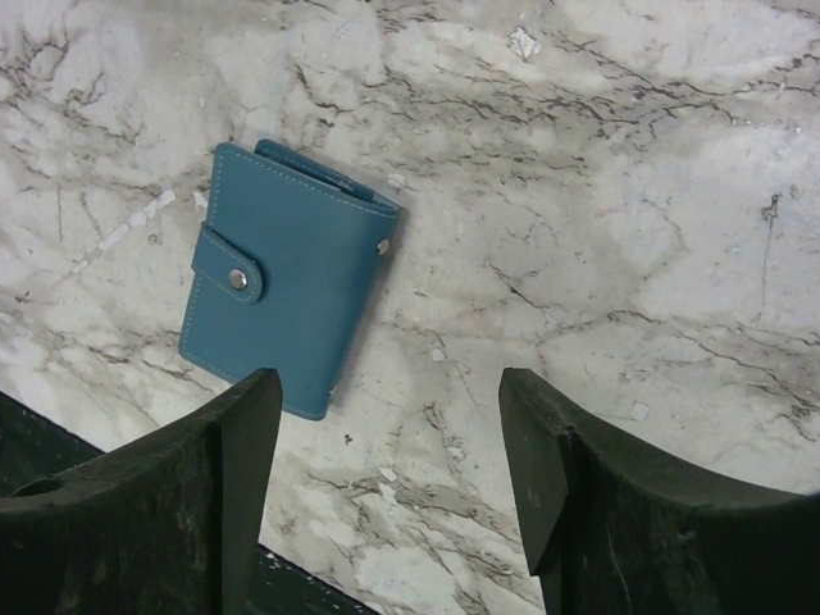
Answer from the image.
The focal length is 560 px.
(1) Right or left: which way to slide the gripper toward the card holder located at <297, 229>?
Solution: left
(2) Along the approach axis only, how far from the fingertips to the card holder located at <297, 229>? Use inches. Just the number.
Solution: 3.4
